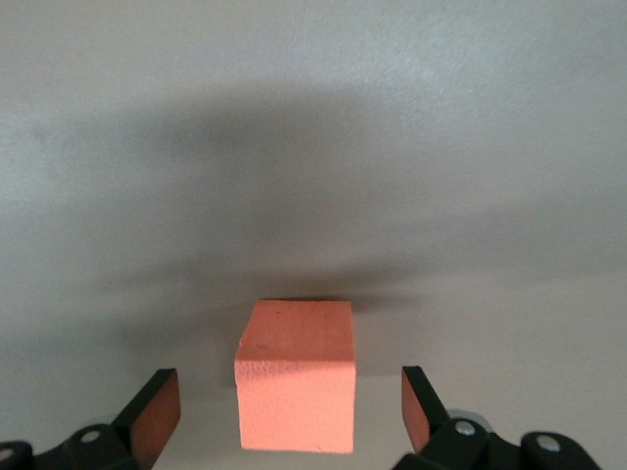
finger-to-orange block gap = 15 millimetres
